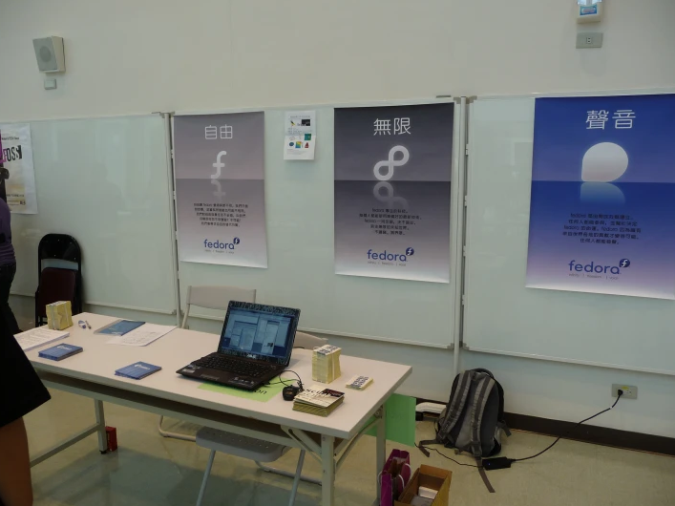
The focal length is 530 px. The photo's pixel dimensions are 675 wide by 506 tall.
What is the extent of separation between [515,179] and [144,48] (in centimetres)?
272

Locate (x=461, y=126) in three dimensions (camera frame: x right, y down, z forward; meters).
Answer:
(0.70, -0.71, 2.97)

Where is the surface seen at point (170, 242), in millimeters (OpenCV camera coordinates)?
(-1223, -80, 3880)

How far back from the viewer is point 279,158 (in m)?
3.43

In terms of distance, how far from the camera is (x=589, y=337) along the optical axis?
2903 mm

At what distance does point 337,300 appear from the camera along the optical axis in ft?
11.2

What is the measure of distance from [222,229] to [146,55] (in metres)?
1.37

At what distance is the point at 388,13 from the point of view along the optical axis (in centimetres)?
307

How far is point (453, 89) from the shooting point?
3.00 meters

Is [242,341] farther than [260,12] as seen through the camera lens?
No

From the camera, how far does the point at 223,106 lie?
3.59m

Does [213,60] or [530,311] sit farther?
[213,60]

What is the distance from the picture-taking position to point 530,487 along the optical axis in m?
2.63

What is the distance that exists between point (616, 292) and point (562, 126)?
0.92 meters

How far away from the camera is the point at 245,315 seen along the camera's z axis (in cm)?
232

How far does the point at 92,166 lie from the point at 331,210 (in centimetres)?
205

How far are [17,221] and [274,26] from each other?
2872 millimetres

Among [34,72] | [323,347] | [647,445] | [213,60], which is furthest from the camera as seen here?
[34,72]

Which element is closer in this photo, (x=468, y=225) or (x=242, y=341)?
(x=242, y=341)

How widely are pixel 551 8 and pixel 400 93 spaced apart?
0.89 metres

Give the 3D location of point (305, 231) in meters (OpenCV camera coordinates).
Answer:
(-0.20, -0.14, 3.43)

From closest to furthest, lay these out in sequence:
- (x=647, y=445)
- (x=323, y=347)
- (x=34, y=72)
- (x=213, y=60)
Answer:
(x=323, y=347)
(x=647, y=445)
(x=213, y=60)
(x=34, y=72)

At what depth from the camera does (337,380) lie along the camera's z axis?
2.10 metres
